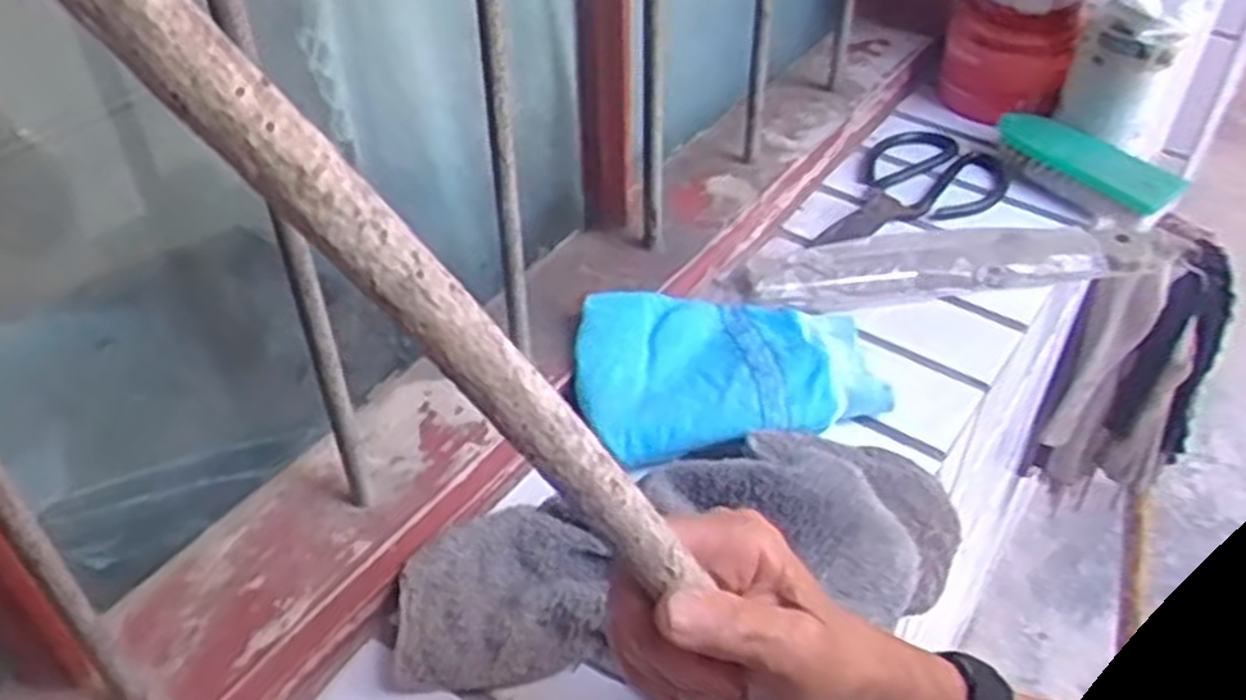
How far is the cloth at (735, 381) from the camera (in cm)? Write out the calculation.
Opposite edges: (573, 391), (894, 393)
Physical size ~ 18.9 cm
Apparent size = sqrt((894 - 573)**2 + (393 - 391)**2) = 321 px
Focal length ~ 1010 px
Distance from the camera = focal length * physical size / apparent size = 1010 * 18.9 / 321 = 59.5 cm
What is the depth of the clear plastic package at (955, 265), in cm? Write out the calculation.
Opposite edges: (734, 292), (1170, 235)
Physical size ~ 30.3 cm
Apparent size = sqrt((1170 - 734)**2 + (292 - 235)**2) = 440 px
Distance from the camera = focal length * physical size / apparent size = 1010 * 30.3 / 440 = 69.6 cm
